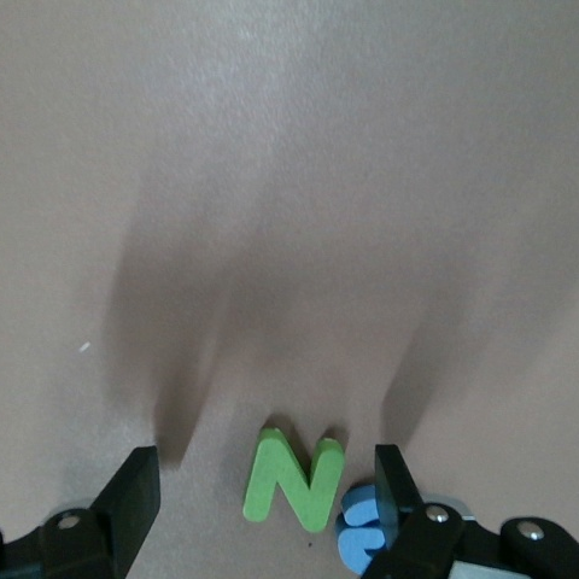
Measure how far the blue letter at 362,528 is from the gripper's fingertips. Approx. 40 mm.
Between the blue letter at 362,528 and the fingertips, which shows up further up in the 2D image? The fingertips.
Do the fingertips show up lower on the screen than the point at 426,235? Yes.
